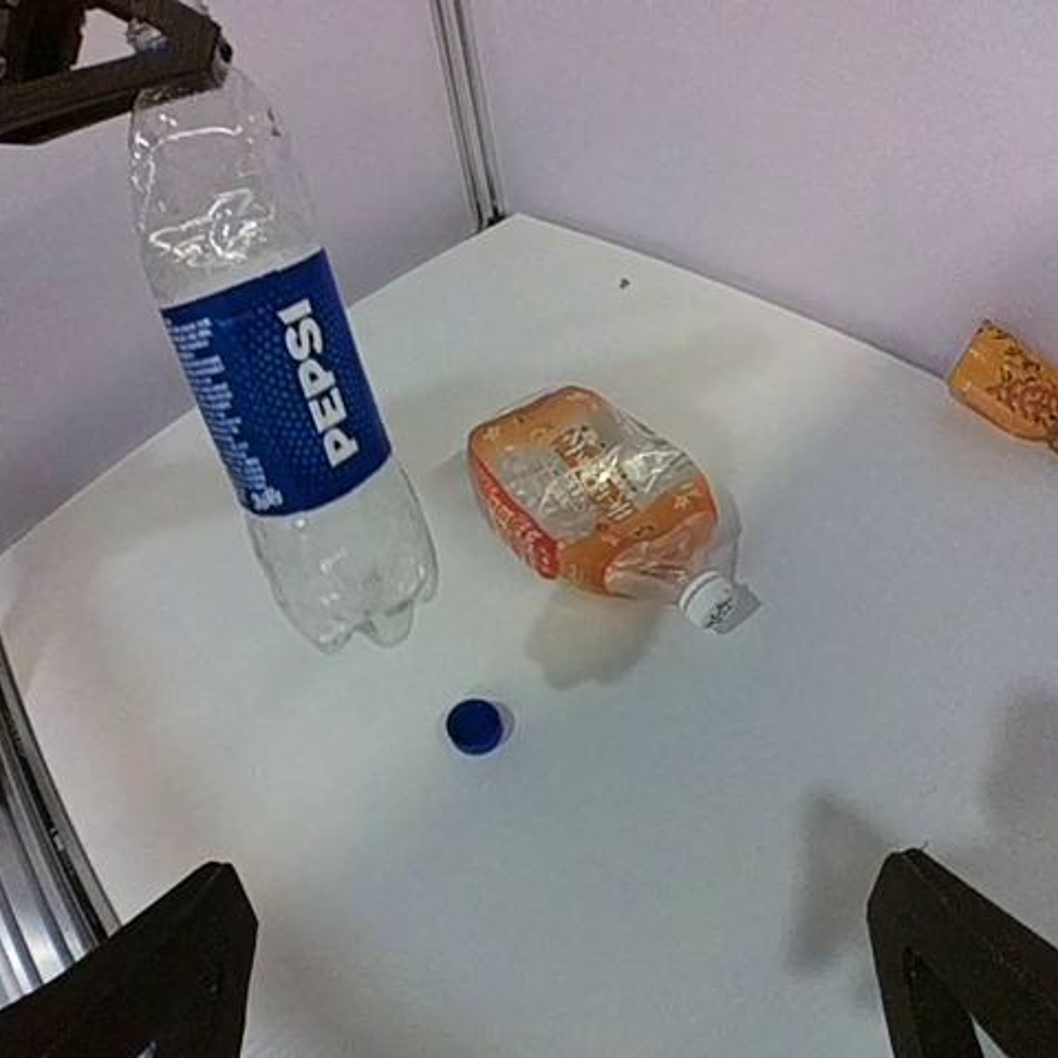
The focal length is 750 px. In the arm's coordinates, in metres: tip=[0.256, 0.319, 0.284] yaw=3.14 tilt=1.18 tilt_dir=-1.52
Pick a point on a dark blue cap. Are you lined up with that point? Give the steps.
Dark blue cap: pixel (477, 721)
Going straight down, the gripper lands at: (639, 1034)
Gap right in the picture ≈ -0.079 m
Gap up in the picture ≈ 0.175 m
Picture right, in the arm's axes = (cos(yaw), sin(yaw)) = (cos(3.14), sin(3.14)) = (-1.000, 0.002)
Picture up, in the arm's axes = (-sin(yaw), cos(yaw)) = (-0.002, -1.000)
Move = gap right × picture right + gap up × picture up = -0.079 × (-1.000, 0.002) + 0.175 × (-0.002, -1.000) = (0.079, -0.175) m
Target = tip + move = (0.256, 0.319) + (0.079, -0.175) = (0.335, 0.144) m
Distance to move = √(0.079² + (-0.175)²) = 0.192 m
Lined up (within 0.02 m)? 0.192 ≥ 0.02, so no
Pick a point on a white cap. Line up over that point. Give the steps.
White cap: pixel (708, 605)
Going straight down, the gripper lands at: (639, 1034)
Gap right in the picture ≈ 0.055 m
Gap up in the picture ≈ 0.216 m
Picture right, in the arm's axes = (cos(yaw), sin(yaw)) = (cos(3.14), sin(3.14)) = (-1.000, 0.002)
Picture up, in the arm's axes = (-sin(yaw), cos(yaw)) = (-0.002, -1.000)
Move = gap right × picture right + gap up × picture up = 0.055 × (-1.000, 0.002) + 0.216 × (-0.002, -1.000) = (-0.055, -0.216) m
Target = tip + move = (0.256, 0.319) + (-0.055, -0.216) = (0.201, 0.103) m
Distance to move = √((-0.055)² + (-0.216)²) = 0.223 m
Already lined up (within 0.02 m)? 0.223 ≥ 0.02, so no
